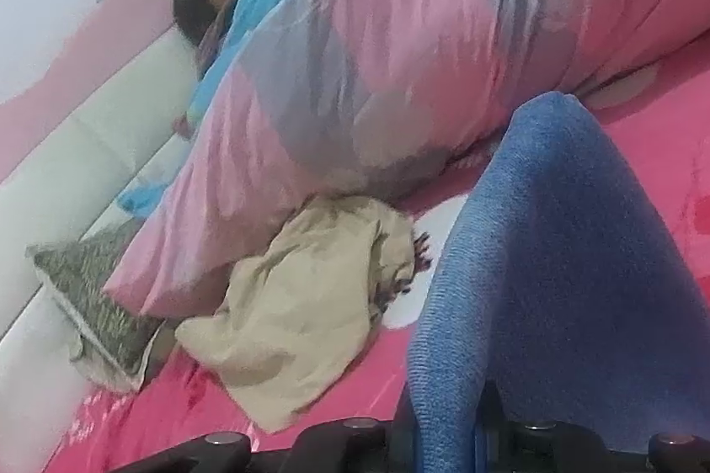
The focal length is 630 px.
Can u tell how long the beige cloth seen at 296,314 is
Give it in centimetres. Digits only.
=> 28.7
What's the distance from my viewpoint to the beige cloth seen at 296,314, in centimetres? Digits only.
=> 64.4
